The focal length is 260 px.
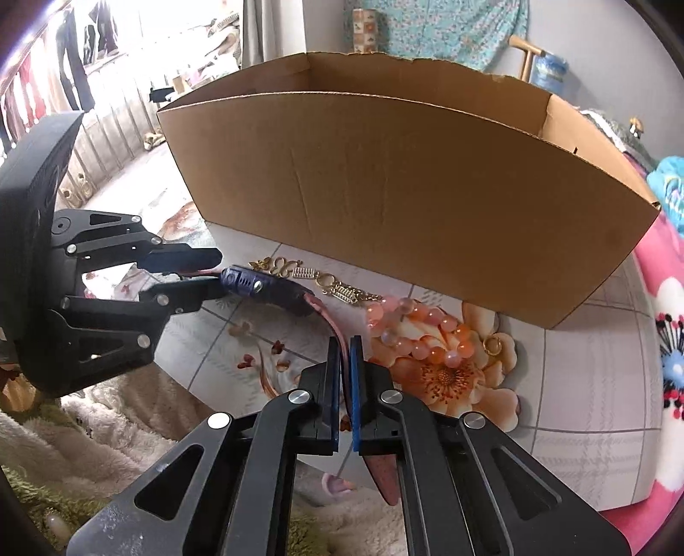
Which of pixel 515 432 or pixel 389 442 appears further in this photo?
pixel 515 432

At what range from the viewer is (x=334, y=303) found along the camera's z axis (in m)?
0.170

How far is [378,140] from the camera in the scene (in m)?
0.094

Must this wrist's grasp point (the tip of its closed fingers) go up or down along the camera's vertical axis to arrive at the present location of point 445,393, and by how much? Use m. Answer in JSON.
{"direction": "down", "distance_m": 0.025}

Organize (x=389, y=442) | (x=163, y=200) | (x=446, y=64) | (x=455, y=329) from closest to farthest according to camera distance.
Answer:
1. (x=389, y=442)
2. (x=455, y=329)
3. (x=446, y=64)
4. (x=163, y=200)

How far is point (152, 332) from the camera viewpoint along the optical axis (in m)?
0.102

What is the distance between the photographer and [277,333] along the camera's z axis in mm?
158

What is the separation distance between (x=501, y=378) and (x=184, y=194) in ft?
1.136

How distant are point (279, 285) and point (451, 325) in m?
0.102

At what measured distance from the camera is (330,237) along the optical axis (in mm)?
165

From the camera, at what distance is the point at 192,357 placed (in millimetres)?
148

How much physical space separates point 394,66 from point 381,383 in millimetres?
297

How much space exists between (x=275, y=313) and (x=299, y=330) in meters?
0.022

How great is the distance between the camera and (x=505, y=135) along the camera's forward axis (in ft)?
0.223

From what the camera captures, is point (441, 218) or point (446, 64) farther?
point (446, 64)

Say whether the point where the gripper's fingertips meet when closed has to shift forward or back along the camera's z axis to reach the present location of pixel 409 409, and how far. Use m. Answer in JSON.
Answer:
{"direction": "back", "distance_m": 0.060}

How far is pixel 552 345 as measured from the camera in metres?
0.139

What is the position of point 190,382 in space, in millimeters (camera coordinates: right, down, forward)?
(-102, 65, 137)

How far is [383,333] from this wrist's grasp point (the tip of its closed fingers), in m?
0.028

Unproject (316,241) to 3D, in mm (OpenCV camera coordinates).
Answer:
(-23, -27, 177)

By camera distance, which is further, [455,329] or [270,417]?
[455,329]

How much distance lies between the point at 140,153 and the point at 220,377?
255.3cm

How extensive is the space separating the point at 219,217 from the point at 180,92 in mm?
1602

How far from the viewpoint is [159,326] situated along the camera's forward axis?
0.351 feet

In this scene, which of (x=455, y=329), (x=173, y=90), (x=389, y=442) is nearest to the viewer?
(x=389, y=442)

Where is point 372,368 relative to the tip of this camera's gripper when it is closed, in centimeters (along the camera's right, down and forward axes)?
(0.8, -0.3, -3.1)

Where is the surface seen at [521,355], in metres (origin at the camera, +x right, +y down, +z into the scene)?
(0.112, 0.048, 0.139)
